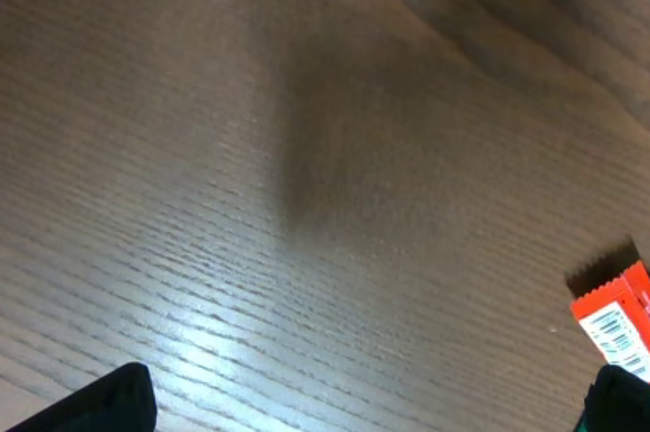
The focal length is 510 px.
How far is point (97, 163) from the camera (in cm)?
18.9
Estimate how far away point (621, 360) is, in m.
0.195
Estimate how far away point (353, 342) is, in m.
0.202
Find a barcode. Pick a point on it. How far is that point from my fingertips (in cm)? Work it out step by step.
Where the fingertips would meet: at (362, 393), depth ~ 9.5 cm
Barcode: at (608, 327), depth ~ 19.2 cm
Forward = object depth - fingertip depth = 19.2 - 9.5 = 9.7 cm
Right of the fingertips ~ 9.2 cm
Down from the fingertips ~ 1.0 cm
Distance = sqrt(forward**2 + right**2 + down**2) = sqrt(9.7**2 + 9.2**2 + 1.0**2) = 13.4 cm
